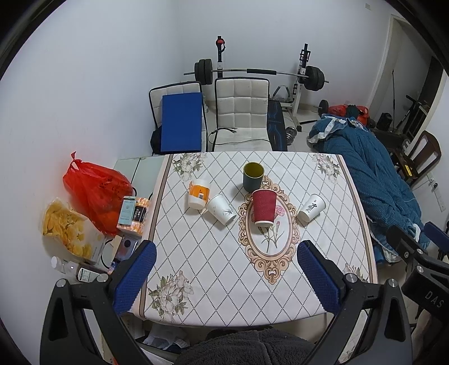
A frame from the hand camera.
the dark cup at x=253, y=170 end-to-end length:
11.1 centimetres
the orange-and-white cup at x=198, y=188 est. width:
7.2 centimetres
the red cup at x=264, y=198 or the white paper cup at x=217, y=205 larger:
the red cup
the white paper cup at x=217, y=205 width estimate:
6.2 centimetres
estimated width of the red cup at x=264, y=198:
7.5 centimetres
